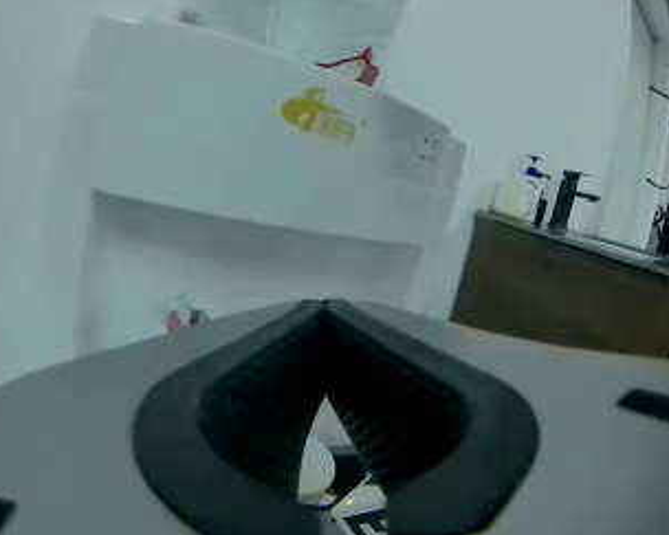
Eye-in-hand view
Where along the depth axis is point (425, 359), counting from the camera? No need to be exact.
about 8 cm
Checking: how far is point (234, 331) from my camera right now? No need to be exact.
about 10 cm
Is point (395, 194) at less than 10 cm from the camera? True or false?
false
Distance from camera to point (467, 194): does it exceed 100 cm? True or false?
false
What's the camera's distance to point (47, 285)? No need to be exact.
about 17 cm
